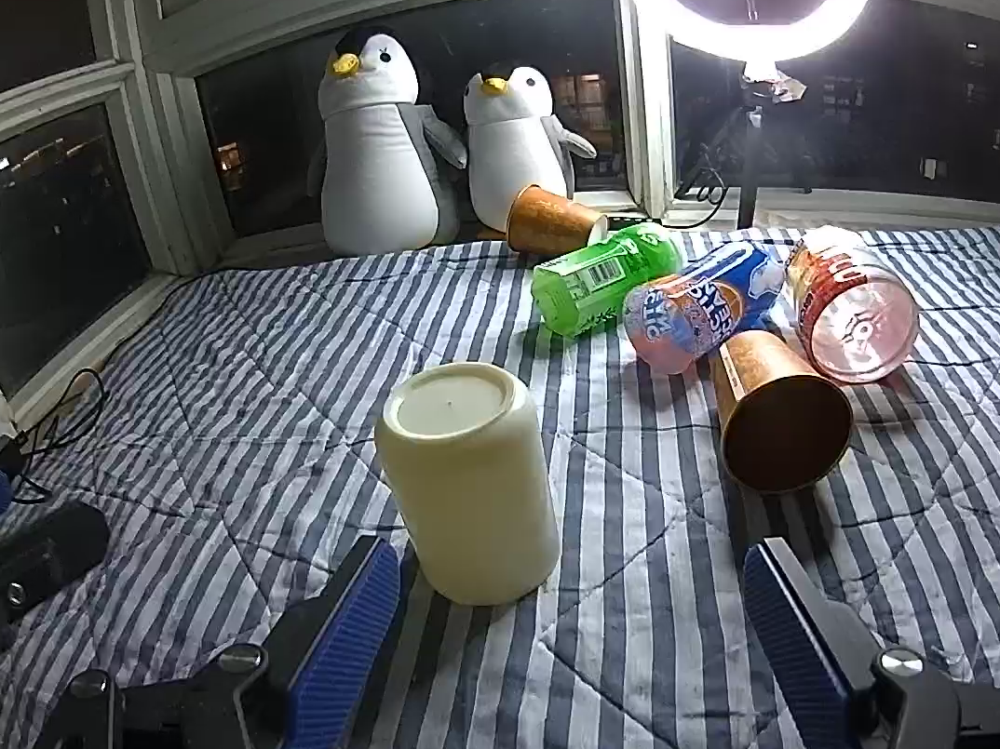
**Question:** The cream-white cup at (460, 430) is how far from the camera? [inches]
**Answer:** Approximately 8.8 in

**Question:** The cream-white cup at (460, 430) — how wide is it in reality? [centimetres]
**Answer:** Approximately 6.7 cm

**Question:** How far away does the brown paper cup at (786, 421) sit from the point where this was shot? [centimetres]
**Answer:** Approximately 31.7 cm

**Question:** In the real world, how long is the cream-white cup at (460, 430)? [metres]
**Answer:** Approximately 0.116 m

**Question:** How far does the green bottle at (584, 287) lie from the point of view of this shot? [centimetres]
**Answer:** Approximately 43.8 cm

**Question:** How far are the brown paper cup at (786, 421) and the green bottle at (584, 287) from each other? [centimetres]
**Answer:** Approximately 19.3 cm

